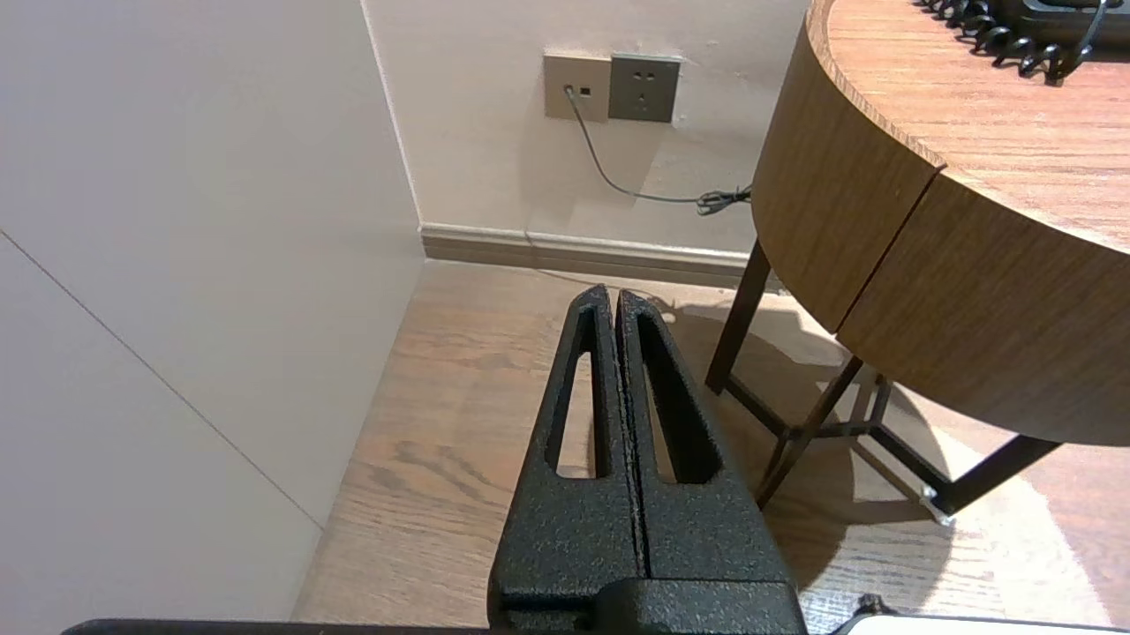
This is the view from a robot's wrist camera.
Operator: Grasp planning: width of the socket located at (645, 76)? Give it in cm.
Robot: 8.2cm, roughly.
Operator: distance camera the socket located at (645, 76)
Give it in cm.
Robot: It's about 71.8cm away.
